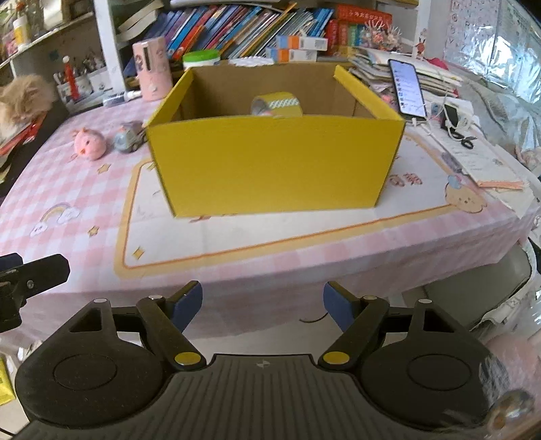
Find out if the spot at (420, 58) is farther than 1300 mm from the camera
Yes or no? No.
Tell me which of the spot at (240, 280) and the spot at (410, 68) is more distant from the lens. The spot at (410, 68).
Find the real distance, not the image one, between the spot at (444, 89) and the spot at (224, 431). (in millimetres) Approx. 787 mm.
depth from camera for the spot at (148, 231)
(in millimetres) Approx. 279 mm.
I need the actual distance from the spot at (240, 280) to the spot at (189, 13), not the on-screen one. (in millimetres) Approx. 756 mm.
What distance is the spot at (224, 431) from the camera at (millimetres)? Approx. 34 mm.
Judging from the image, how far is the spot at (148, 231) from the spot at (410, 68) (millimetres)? Approx. 666 mm.
